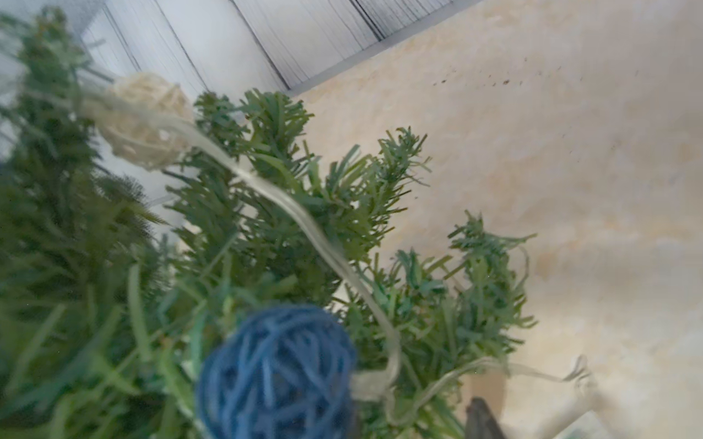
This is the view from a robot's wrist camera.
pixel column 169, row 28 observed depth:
60.3 centimetres.
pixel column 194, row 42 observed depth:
61.9 centimetres.
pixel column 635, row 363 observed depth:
20.2 centimetres.
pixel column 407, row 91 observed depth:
42.1 centimetres.
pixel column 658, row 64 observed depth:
22.5 centimetres.
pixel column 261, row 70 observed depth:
64.0 centimetres.
